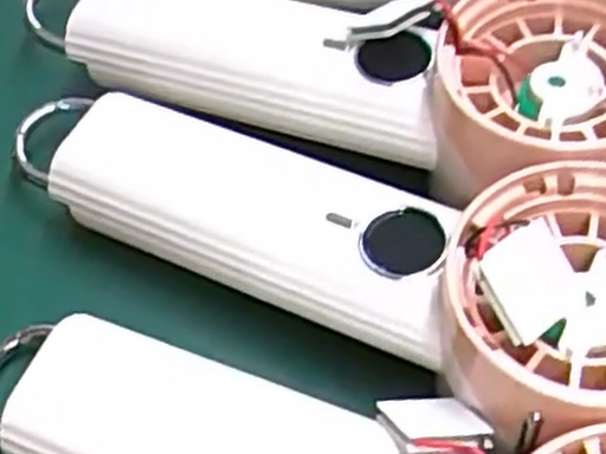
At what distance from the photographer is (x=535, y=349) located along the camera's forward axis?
206 millimetres

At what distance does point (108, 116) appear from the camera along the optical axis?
27.6 cm

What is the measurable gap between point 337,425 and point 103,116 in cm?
11.9

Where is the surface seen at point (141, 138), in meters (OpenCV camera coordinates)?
(-0.046, -0.025, 0.269)

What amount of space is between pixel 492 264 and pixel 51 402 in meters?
0.11

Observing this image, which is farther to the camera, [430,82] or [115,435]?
[430,82]

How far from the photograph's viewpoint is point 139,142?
0.27m

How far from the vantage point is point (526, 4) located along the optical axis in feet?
0.86

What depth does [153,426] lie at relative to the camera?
0.21 metres

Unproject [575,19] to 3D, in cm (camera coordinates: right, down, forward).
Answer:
(7.5, -5.7, 26.2)

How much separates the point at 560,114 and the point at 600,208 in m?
0.03

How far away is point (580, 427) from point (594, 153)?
0.07 metres

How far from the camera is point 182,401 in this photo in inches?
8.71

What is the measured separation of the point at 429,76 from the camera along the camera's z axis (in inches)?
10.12

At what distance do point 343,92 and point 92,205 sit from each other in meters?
0.08

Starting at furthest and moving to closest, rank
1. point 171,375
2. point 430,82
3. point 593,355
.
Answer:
point 430,82
point 171,375
point 593,355

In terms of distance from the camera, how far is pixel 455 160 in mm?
265

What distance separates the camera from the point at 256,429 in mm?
215

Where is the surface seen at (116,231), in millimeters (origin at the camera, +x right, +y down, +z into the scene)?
(-52, 1, 262)

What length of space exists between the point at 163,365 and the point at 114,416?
0.061ft

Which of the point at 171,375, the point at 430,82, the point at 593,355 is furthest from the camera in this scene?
the point at 430,82

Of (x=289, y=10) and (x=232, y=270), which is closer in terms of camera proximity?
(x=232, y=270)

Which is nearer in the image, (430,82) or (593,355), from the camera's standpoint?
(593,355)
